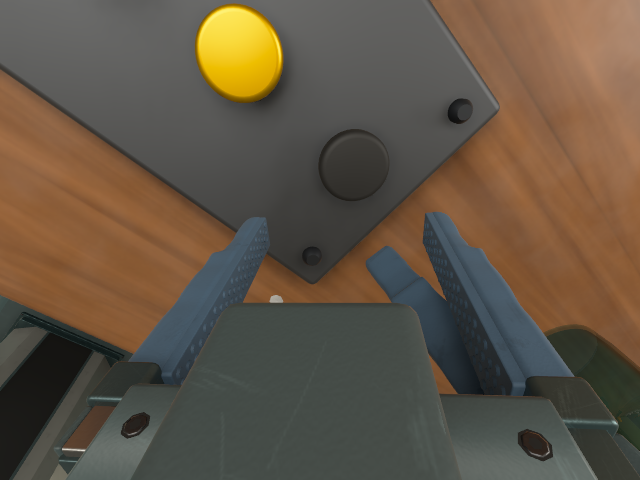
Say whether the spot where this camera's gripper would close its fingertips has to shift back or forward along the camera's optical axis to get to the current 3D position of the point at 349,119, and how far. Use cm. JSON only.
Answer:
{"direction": "forward", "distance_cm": 4.7}

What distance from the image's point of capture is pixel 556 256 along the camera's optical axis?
0.314 meters

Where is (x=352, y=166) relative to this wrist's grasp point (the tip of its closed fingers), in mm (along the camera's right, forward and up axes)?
(8, 34, 41)

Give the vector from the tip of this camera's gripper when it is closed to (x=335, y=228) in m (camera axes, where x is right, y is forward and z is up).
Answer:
(0.000, 0.085, 0.003)

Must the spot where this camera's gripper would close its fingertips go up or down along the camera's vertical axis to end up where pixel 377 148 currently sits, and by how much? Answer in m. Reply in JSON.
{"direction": "up", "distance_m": 0.051}

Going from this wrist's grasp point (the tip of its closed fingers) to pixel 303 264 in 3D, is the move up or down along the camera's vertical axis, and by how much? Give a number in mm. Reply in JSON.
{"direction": "down", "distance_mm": 26}

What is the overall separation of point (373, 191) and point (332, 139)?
43 mm

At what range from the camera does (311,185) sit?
0.234 meters

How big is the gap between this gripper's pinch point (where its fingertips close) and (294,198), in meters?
0.080

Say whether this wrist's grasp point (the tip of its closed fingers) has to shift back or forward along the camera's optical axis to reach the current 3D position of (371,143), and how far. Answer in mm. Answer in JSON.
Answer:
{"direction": "forward", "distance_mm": 29}

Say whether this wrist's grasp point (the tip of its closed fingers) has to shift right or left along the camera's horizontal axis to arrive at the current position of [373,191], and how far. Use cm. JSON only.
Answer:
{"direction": "right", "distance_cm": 2.3}

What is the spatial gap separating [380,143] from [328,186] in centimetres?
4.2

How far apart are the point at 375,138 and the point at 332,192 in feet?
0.140

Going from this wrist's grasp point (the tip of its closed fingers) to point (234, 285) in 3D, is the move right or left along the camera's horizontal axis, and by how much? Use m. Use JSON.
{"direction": "left", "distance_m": 0.046}

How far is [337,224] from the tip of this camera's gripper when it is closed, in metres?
0.084

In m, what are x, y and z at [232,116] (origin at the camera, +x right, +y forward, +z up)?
(-0.056, 0.206, 0.079)

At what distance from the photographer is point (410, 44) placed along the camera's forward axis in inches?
7.82

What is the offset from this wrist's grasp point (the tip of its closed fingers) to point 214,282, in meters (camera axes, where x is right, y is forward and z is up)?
(-0.050, -0.053, -0.021)

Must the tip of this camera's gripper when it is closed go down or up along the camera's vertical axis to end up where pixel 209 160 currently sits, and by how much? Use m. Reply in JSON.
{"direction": "up", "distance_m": 0.048}

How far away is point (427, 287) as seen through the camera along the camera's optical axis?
0.136 m
